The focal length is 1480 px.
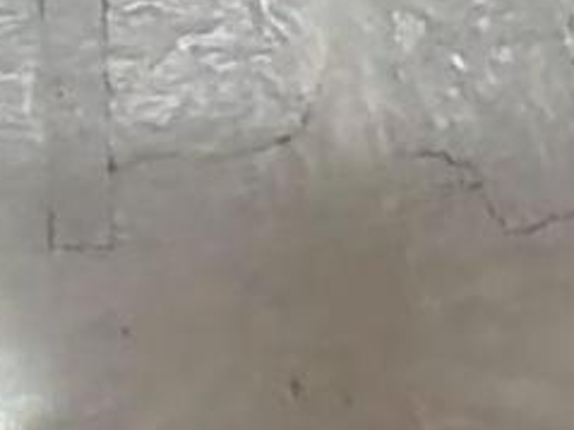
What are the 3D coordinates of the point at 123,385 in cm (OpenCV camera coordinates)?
(-2.3, 2.4, 21.1)

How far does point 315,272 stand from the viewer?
0.707ft

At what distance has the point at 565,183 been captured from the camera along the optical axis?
0.222 meters

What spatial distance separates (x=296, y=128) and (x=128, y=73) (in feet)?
0.084

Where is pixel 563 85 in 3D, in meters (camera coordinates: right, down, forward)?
(0.040, -0.019, 0.223)

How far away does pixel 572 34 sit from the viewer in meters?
0.223

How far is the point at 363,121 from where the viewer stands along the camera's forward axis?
0.713 ft

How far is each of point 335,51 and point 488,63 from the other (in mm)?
23

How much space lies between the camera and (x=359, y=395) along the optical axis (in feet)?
0.710

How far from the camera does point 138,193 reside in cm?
21.3

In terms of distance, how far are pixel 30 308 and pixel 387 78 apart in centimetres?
6.2

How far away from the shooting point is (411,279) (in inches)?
8.53

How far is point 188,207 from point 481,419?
0.171ft

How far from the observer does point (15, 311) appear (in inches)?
8.20

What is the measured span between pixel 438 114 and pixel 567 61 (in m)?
0.021

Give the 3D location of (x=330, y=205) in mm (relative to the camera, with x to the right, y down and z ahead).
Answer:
(6, -1, 216)

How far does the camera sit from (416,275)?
0.217m
